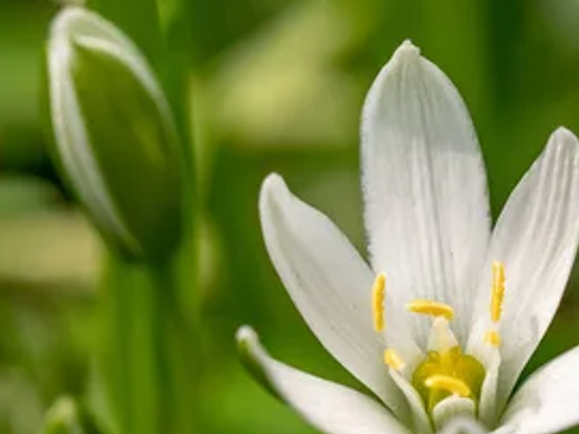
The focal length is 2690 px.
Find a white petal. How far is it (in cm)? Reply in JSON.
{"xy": [424, 184], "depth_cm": 17.4}
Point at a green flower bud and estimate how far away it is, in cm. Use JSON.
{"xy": [114, 135], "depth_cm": 17.1}
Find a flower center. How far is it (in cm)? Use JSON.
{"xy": [443, 345], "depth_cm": 17.8}
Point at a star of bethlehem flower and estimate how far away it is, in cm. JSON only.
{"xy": [443, 289], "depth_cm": 17.7}
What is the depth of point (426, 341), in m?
0.180
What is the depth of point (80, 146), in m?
0.172
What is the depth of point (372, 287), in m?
0.172
